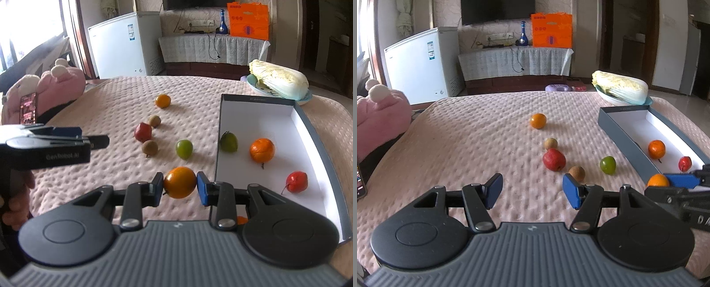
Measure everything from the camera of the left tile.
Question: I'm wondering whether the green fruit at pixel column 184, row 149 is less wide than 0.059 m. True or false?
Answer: true

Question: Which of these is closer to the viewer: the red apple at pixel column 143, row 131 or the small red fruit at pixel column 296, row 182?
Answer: the small red fruit

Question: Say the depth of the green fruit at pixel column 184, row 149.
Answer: ~0.249 m

